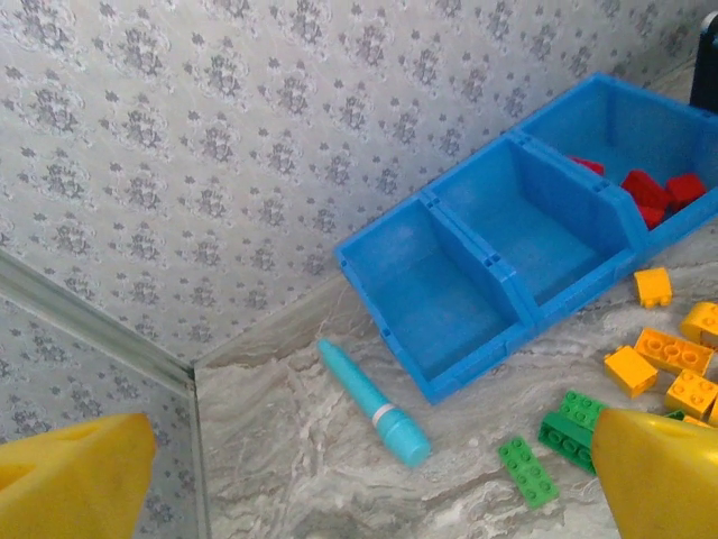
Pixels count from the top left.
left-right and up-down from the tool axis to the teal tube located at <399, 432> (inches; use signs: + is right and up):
(+1.4, -12.3)
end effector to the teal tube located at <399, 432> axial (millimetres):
305
